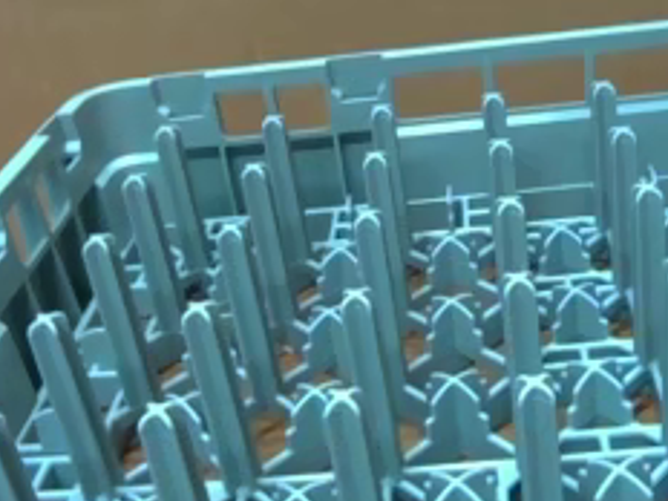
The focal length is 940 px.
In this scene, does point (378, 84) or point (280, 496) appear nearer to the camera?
point (280, 496)

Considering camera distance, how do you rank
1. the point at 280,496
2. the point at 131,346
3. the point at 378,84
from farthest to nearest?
1. the point at 378,84
2. the point at 131,346
3. the point at 280,496

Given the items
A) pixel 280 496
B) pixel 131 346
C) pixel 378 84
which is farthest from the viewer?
pixel 378 84

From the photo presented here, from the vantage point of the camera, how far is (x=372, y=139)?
497 millimetres

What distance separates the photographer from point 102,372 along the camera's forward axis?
16.70 inches

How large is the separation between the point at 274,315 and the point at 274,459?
0.105 m

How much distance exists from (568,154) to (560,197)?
0.94 inches

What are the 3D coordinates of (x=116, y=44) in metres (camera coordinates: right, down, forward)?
(-0.141, -0.136, 0.617)

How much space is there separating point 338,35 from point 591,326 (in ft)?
0.932

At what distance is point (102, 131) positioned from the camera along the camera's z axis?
1.631 ft

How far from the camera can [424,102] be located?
530 mm

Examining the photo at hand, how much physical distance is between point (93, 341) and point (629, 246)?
9.55 inches

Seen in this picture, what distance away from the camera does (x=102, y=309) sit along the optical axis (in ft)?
1.280

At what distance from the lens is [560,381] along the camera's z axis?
371 millimetres

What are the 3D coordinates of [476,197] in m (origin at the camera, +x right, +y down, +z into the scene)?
(0.077, -0.029, 0.496)

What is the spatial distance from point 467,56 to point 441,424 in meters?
0.206

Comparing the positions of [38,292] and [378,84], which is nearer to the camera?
[38,292]

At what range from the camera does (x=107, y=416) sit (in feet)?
1.337

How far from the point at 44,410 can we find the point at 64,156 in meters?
0.133

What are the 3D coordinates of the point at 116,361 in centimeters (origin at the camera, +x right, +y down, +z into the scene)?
(-8.9, 4.5, 40.1)

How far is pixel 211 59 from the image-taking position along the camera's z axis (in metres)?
0.613

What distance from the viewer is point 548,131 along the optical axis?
47.9cm
